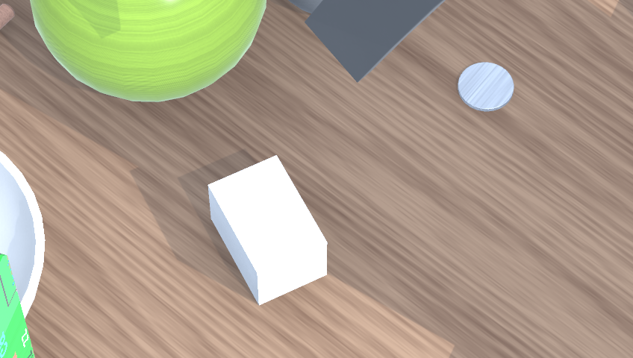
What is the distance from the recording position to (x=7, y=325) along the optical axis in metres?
0.56

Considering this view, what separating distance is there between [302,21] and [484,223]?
4.22 inches

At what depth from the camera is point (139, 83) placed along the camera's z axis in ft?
2.36

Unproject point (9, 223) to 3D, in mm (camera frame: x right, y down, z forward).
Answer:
(-105, 15, 715)

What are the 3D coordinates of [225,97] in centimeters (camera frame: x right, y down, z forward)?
(-3.3, -3.0, 76.1)

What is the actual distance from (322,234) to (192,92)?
0.07 m

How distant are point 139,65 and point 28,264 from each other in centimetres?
7.7

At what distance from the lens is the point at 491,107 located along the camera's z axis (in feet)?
2.48

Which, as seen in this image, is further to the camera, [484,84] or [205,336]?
[484,84]

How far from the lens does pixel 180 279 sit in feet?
2.38

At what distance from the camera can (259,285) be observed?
70.6 cm

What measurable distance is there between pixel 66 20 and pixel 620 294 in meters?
0.21

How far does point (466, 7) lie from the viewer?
2.563ft

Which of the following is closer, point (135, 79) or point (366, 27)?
point (366, 27)

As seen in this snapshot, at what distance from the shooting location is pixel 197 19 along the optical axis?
706 millimetres

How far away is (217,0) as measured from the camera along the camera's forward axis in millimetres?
708

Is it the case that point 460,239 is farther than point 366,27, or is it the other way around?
point 460,239

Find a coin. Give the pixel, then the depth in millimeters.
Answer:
[485, 86], 761 millimeters
